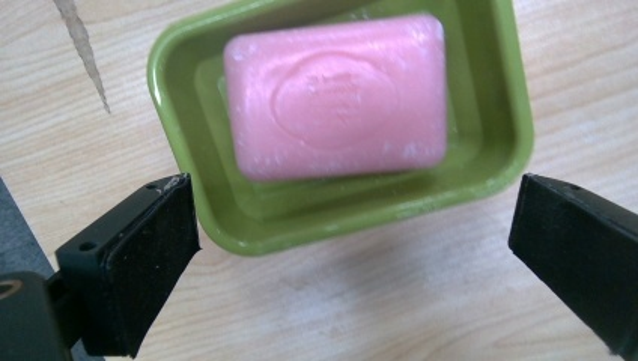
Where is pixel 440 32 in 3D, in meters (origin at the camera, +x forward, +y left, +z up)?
(0.107, -0.040, 0.049)

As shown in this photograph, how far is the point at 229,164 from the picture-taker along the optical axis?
141 millimetres

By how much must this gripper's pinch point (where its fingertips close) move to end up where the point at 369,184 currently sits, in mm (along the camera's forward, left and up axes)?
(28, -12, 0)

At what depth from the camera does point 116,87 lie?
0.157 m

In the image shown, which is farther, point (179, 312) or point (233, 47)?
point (179, 312)

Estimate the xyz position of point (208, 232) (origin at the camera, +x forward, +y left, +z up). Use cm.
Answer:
(12.8, 4.3, -2.0)

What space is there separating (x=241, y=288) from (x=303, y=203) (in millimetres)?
67

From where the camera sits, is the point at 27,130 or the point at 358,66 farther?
the point at 27,130

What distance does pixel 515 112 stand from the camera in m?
0.113

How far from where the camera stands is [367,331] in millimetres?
176

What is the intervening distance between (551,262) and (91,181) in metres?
0.196

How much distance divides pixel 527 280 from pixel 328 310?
0.103m

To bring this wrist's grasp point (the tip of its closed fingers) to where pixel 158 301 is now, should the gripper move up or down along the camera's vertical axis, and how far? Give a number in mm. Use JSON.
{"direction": "down", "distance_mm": 25}

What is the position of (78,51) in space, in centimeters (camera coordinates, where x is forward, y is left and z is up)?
(15.4, 11.4, 6.2)

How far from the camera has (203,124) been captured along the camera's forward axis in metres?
0.133

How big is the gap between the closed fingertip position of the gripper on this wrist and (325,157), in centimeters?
1.3

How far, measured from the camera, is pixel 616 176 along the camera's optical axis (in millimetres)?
150

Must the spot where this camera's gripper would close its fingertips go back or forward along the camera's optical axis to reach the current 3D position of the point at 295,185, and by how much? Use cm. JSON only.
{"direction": "forward", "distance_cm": 3.6}

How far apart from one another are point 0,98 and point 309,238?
17.0 centimetres

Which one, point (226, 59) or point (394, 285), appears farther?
point (394, 285)

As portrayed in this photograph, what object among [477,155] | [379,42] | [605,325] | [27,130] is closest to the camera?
[605,325]

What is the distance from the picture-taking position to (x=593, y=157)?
0.149 metres

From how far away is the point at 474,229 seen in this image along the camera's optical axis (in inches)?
6.29

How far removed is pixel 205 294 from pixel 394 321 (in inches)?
4.06

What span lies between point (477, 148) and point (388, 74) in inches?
2.14

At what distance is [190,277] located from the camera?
175 mm

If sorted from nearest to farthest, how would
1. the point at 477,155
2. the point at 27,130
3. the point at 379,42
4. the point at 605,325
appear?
the point at 605,325 → the point at 379,42 → the point at 477,155 → the point at 27,130
